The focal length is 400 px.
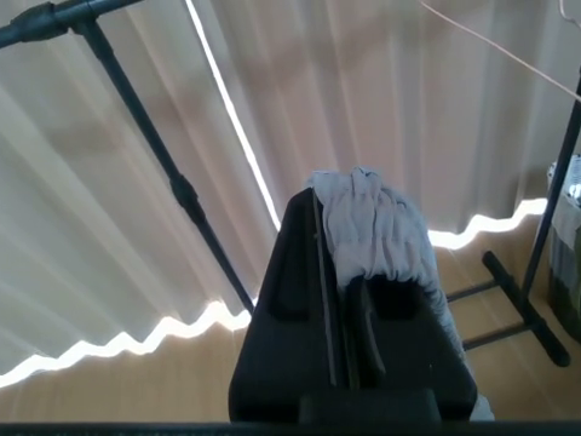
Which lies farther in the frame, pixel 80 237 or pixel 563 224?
pixel 80 237

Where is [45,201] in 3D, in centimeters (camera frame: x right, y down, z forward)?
(-63.2, -4.2, 102.5)

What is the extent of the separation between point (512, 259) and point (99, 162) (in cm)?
125.5

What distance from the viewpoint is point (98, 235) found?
1.14 m

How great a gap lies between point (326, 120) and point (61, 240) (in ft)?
2.65

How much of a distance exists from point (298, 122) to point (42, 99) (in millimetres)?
567

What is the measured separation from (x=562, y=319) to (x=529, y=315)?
3.13 inches

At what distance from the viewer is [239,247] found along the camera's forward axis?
127.1 cm

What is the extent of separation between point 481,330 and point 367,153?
2.042 ft

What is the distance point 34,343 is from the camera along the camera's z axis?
1.40m

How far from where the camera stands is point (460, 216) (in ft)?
4.35

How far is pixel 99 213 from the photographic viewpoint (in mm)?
1082

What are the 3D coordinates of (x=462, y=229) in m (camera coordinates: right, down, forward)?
(0.599, 0.039, 1.360)

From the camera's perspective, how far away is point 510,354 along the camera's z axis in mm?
1092

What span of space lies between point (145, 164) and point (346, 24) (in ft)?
1.90

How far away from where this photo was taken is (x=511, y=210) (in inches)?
52.73

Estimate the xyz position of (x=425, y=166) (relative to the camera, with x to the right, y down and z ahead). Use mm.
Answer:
(397, -152, 1156)

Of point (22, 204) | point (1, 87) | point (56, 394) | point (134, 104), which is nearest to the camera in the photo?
point (134, 104)

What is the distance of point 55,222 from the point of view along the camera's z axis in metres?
1.07

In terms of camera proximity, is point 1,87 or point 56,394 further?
point 56,394

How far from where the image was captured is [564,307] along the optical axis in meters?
1.05

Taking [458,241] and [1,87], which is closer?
[1,87]

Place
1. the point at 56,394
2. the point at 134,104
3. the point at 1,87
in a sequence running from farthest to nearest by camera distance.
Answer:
the point at 56,394
the point at 1,87
the point at 134,104
